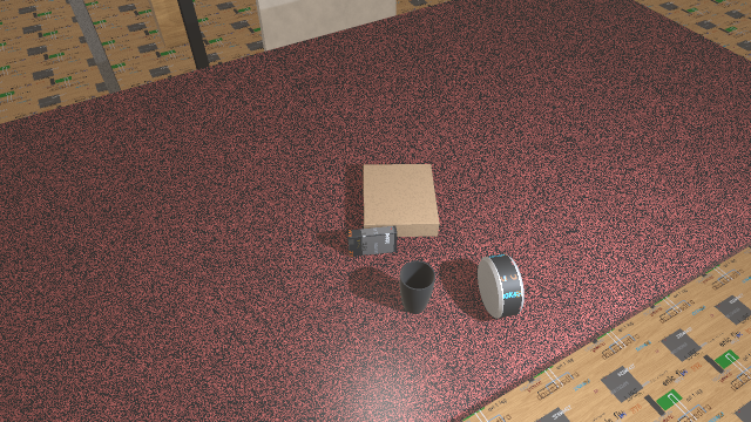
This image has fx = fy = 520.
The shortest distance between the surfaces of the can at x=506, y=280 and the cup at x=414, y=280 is 7 centimetres.
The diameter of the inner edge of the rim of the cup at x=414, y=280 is 4 centimetres.
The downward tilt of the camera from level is 48 deg.
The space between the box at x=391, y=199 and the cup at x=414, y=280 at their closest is 10 centimetres.
